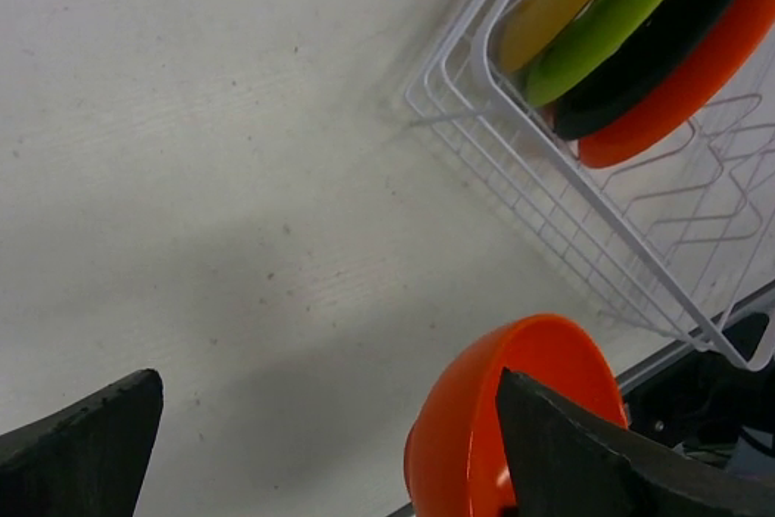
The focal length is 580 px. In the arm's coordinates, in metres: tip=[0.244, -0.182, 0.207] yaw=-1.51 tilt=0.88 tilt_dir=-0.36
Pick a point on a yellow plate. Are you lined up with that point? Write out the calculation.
Yellow plate: at (556, 0)
Going straight down, the gripper lands at: (178, 329)
Error right in the image ~ 0.176 m
Error up in the image ~ 0.177 m
Image right, in the arm's axes = (cos(yaw), sin(yaw)) = (cos(-1.51), sin(-1.51)) = (0.061, -0.998)
Image up, in the arm's axes = (-sin(yaw), cos(yaw)) = (0.998, 0.061)
Move = error right * image right + error up * image up = 0.176 * (0.061, -0.998) + 0.177 * (0.998, 0.061) = (0.187, -0.165) m
Goal = tip + move = (0.244, -0.182) + (0.187, -0.165) = (0.431, -0.347) m
Length of the move = sqrt(0.187**2 + (-0.165)**2) = 0.249 m
Lined up (within 0.02 m)? 0.249 >= 0.02, so no
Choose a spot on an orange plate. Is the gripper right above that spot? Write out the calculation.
Orange plate: at (743, 28)
Going straight down, the gripper lands at: (178, 329)
Error right in the image ~ 0.262 m
Error up in the image ~ 0.161 m
Image right, in the arm's axes = (cos(yaw), sin(yaw)) = (cos(-1.51), sin(-1.51)) = (0.061, -0.998)
Image up, in the arm's axes = (-sin(yaw), cos(yaw)) = (0.998, 0.061)
Move = error right * image right + error up * image up = 0.262 * (0.061, -0.998) + 0.161 * (0.998, 0.061) = (0.177, -0.252) m
Goal = tip + move = (0.244, -0.182) + (0.177, -0.252) = (0.421, -0.434) m
Length of the move = sqrt(0.177**2 + (-0.252)**2) = 0.308 m
Lined up (within 0.02 m)? 0.308 >= 0.02, so no
